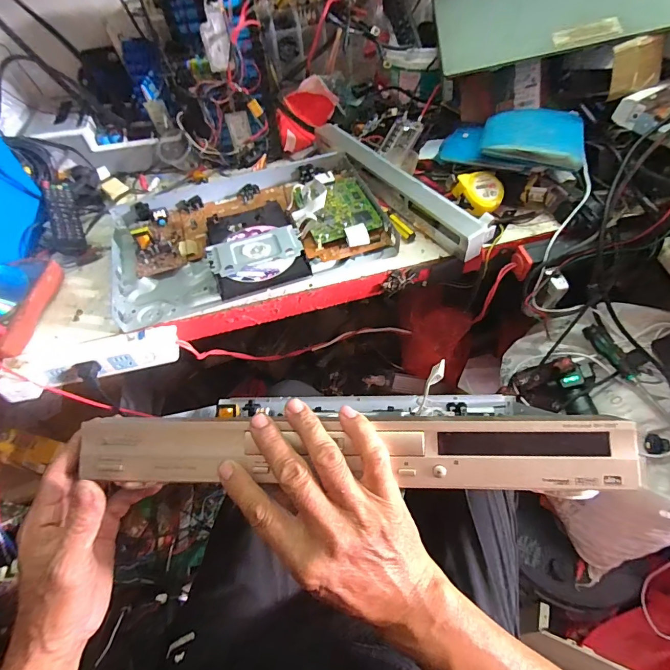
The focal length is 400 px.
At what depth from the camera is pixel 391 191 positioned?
664mm

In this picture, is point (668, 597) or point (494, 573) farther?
point (668, 597)

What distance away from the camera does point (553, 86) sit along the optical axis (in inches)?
27.40

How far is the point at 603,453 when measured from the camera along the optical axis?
273 mm

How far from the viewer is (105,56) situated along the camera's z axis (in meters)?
0.75

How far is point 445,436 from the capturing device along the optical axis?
11.47 inches

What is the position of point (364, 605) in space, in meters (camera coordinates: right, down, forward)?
(0.021, 0.186, 0.273)

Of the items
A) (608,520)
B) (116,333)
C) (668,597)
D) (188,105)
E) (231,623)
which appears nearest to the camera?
(231,623)

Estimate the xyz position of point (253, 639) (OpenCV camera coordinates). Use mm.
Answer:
(-81, 306, 400)

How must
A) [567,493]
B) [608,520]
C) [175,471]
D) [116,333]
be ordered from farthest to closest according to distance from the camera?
1. [608,520]
2. [116,333]
3. [175,471]
4. [567,493]

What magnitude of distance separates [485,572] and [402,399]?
217 millimetres

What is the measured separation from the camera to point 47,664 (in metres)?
0.30

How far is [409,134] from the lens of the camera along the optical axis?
0.74 metres

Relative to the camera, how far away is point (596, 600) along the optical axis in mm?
689

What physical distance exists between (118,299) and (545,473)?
1.845 ft

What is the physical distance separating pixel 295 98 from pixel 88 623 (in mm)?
828

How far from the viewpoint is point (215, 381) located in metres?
0.90

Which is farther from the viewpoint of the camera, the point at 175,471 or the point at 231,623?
the point at 231,623

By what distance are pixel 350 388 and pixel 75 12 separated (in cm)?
86.7

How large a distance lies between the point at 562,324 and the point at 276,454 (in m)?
0.58

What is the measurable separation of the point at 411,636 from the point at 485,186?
0.58 meters

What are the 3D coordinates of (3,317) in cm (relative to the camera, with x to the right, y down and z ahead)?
(-44.1, -2.3, 53.0)
